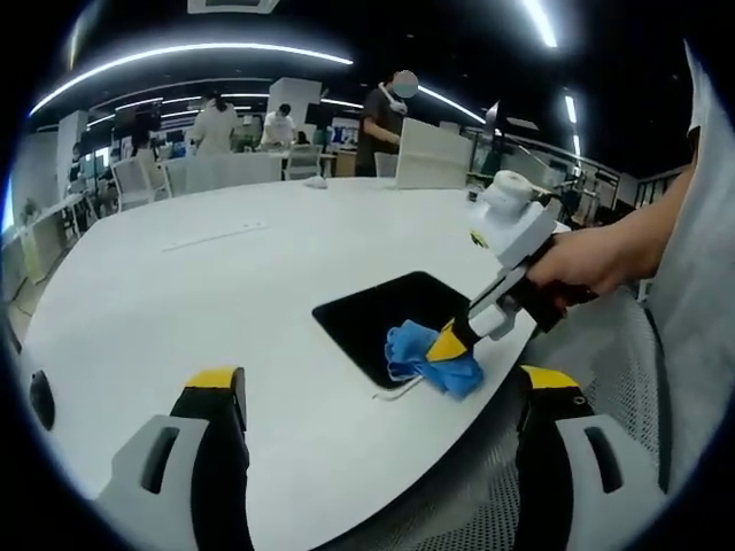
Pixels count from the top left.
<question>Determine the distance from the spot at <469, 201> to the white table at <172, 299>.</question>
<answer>~1336 millimeters</answer>
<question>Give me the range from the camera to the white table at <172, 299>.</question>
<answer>~296 millimeters</answer>
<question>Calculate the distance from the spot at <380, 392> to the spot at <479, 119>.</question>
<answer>~6586 millimeters</answer>
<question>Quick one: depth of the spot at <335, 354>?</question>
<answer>~272 millimeters</answer>
